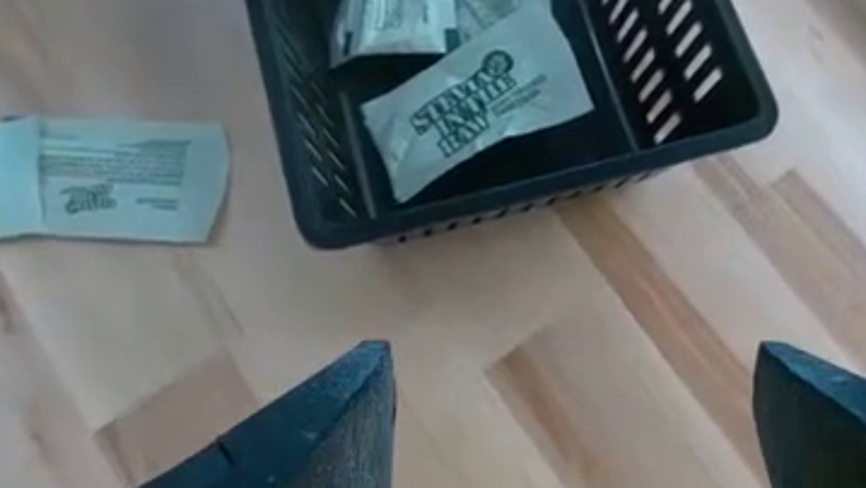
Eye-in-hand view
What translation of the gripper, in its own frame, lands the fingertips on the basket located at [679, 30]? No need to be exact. 33 mm to the right, 33 mm up, 119 mm forward
